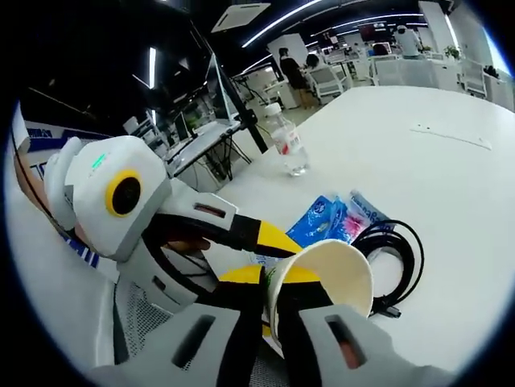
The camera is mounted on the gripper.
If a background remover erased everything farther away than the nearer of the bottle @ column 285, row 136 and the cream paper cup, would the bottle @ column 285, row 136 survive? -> No
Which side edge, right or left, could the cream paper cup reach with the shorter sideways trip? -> Right
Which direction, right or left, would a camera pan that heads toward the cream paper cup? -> Right
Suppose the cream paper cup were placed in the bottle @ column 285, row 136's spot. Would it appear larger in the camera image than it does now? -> No
